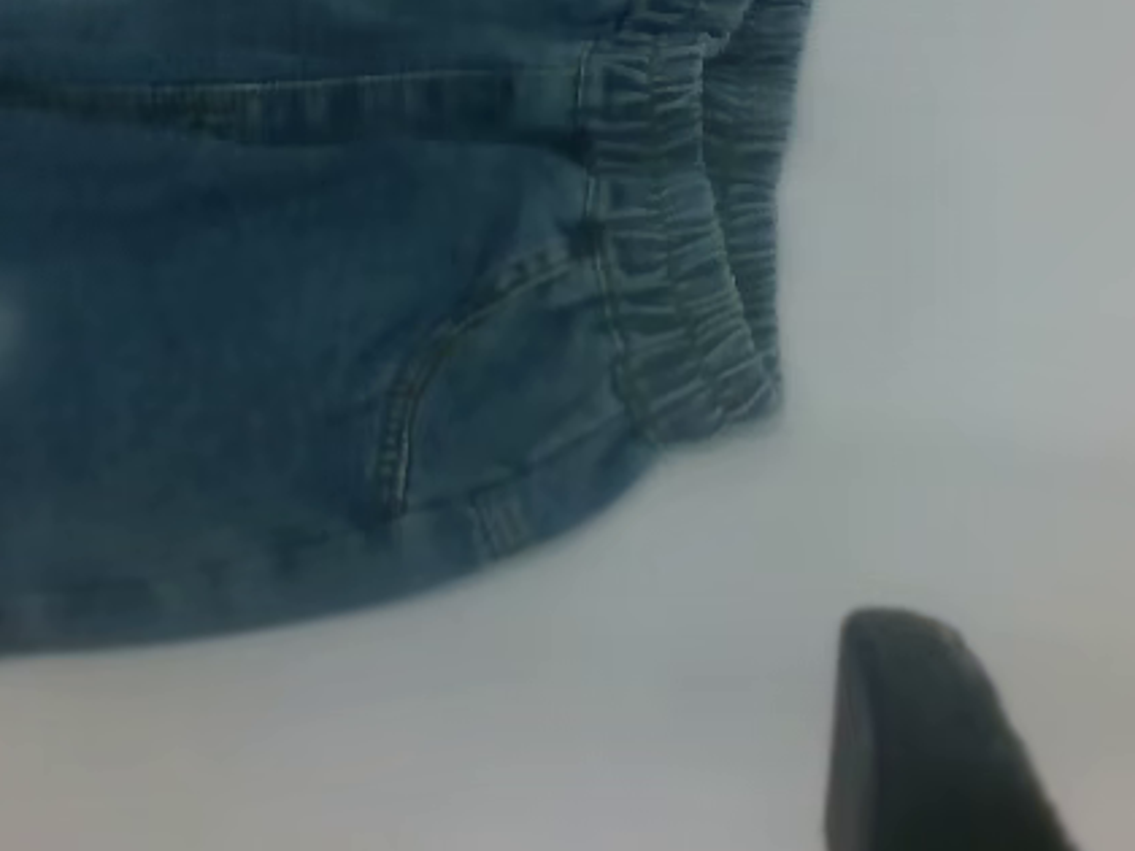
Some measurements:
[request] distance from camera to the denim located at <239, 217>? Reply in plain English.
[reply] The depth is 0.556 m.
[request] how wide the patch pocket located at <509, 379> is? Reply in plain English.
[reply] That'd be about 0.071 m.
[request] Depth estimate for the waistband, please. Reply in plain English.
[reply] 0.554 m, roughly.
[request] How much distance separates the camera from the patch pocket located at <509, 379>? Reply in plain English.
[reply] Estimated at 0.504 m.
